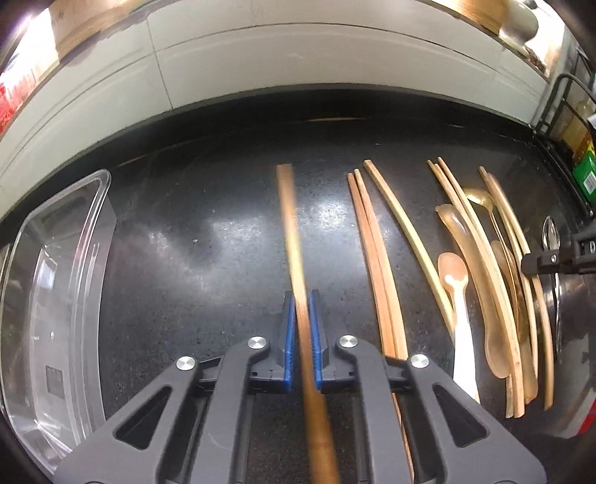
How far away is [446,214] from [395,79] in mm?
183

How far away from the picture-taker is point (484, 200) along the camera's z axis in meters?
0.155

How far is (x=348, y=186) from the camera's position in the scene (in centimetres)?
17.7

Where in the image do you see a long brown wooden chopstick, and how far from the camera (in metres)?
[289, 223], 0.160 metres

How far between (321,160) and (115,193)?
22.2 centimetres

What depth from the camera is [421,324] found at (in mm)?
120

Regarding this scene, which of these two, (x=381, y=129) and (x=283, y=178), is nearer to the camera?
(x=283, y=178)

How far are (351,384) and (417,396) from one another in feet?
0.078

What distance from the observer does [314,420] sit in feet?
0.311

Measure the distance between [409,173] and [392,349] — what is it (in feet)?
0.502

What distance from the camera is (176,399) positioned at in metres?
0.049

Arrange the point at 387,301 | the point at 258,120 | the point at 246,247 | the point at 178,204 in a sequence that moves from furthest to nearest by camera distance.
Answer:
the point at 258,120
the point at 178,204
the point at 246,247
the point at 387,301

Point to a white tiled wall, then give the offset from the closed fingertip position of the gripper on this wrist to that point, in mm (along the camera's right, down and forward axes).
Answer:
(298, 56), offset (0, -226, 48)

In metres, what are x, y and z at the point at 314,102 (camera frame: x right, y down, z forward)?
(0.017, -0.152, 0.218)

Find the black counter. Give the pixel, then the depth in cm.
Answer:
(194, 231), 15.8 cm

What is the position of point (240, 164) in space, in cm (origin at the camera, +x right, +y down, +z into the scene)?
(-5.2, -7.0, 19.4)

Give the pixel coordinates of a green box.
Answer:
(585, 178)

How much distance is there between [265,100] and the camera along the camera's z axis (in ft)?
0.684

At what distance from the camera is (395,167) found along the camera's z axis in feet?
0.623

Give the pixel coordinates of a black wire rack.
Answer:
(559,108)

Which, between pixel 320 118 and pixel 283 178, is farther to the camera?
pixel 320 118

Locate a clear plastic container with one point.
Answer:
(56, 260)

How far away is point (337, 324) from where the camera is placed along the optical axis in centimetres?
9.5
